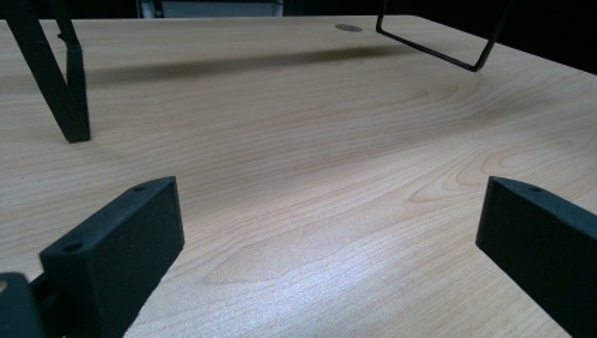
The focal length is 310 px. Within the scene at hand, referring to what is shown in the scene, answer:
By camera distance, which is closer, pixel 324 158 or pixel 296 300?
pixel 296 300

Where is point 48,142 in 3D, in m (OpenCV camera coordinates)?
(-0.128, -0.014, 0.155)

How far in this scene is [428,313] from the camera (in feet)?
0.34

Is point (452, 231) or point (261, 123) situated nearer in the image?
point (452, 231)

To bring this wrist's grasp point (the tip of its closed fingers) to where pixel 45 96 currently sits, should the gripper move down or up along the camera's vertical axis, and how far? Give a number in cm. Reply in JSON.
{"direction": "up", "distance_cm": 4.1}

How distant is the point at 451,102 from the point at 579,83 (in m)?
0.20

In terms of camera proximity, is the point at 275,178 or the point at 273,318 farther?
the point at 275,178

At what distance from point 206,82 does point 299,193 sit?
0.14 m

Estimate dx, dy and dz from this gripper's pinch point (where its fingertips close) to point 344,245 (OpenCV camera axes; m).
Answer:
(0.009, 0.023, 0.009)

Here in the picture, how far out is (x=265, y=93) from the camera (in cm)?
22.8

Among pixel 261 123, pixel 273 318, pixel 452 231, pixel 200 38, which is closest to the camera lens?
pixel 273 318

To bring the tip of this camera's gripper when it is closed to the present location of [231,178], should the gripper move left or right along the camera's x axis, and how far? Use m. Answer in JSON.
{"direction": "left", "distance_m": 0.042}

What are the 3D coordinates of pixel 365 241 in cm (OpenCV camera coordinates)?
(2.7, 3.0, 12.6)

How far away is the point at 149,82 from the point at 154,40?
104mm

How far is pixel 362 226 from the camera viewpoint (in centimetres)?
13.3

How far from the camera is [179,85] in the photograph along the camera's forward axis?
22.4 centimetres

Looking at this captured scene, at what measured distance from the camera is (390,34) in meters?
0.41

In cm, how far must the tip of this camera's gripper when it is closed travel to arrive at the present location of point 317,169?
4.8

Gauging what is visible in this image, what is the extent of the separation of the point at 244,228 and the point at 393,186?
7.9cm

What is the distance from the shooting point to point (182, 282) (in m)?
0.10

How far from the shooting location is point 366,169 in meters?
0.17

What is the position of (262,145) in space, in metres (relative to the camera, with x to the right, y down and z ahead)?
(-0.020, -0.013, 0.173)

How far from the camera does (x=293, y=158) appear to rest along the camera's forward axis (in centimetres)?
16.7

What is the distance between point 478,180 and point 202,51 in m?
0.25

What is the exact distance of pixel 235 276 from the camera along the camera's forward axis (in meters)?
0.11

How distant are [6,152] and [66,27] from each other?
158 millimetres

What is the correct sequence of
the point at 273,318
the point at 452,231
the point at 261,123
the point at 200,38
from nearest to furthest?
1. the point at 273,318
2. the point at 452,231
3. the point at 261,123
4. the point at 200,38
